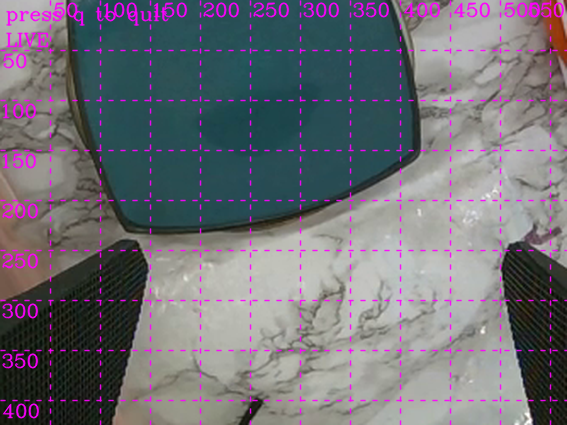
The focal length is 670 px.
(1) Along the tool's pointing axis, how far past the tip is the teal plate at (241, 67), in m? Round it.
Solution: 0.21 m.
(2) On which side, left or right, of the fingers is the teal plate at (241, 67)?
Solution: Left.
